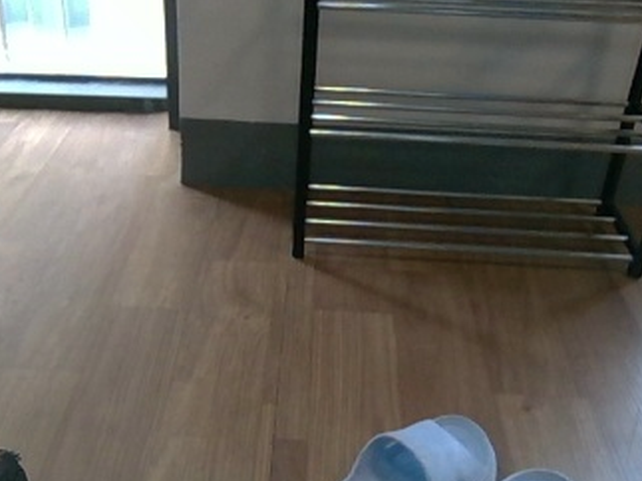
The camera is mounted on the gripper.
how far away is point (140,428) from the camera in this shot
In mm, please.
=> 811
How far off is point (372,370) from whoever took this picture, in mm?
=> 912
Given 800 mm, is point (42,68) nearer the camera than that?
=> No
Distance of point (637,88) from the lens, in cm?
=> 118.5
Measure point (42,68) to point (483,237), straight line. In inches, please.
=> 47.1
